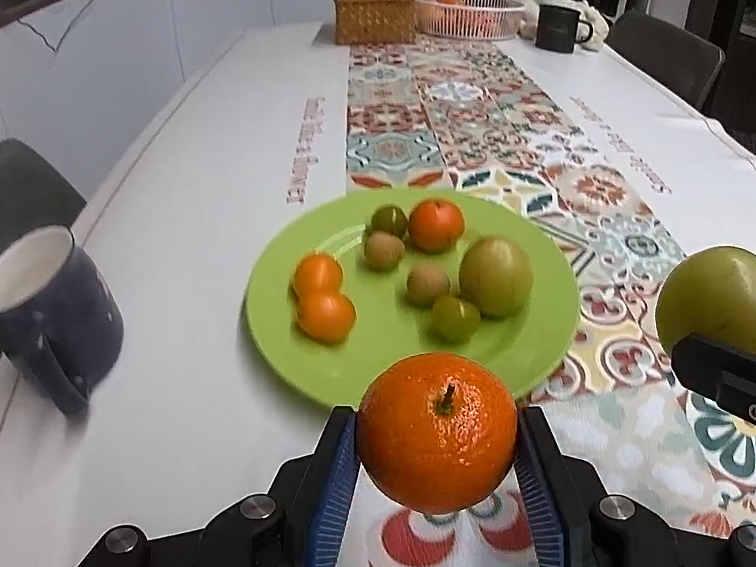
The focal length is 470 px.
**How wide is the big mandarin near (434,423) where the fingers would close on it in meters?**
0.038 meters

**Could you check which is nearer to the camera, the wicker box or the green plate?**
the green plate

**Report the depth value at the big mandarin near (434,423). Measure in meters.**
0.101 meters

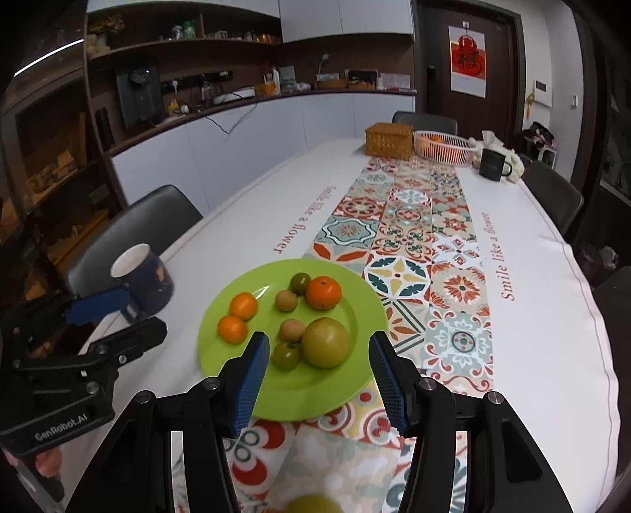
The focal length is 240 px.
**How wide is the large green fruit near (325,342) where the fingers would close on it in meters?**
0.047 meters

**Could you check which is nearer to the camera, the green plate or the small orange fruit near (244,305)?**
the green plate

**Report the depth value at the large green fruit near (325,342). Measure in meters.**
0.217 meters

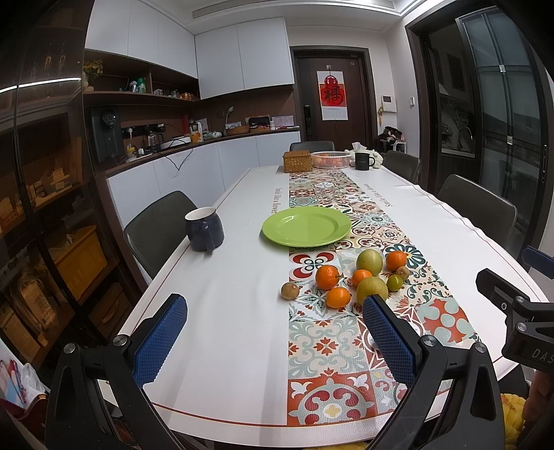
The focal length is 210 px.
**Could you check which is nearer to the camera, the green plate or the white basket?**
the green plate

**Report the depth value at the black mug near (360,158). Measure in meters.**
1.062 meters

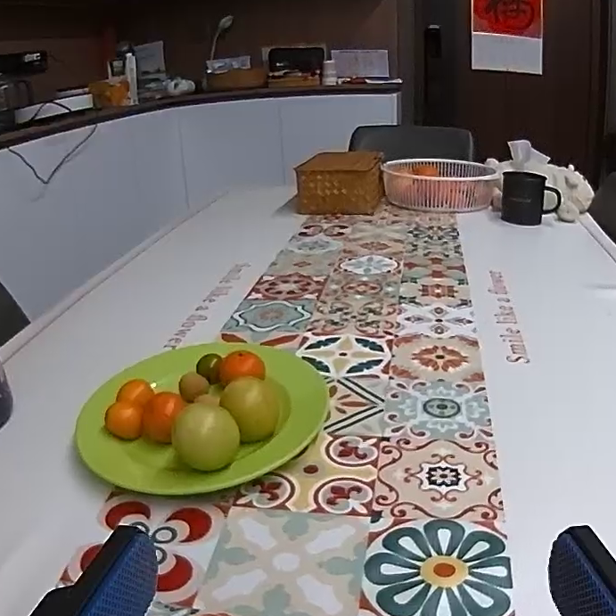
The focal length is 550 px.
**Report the depth value at the green fruit near (203,431). Measure in meters.**
0.370 meters

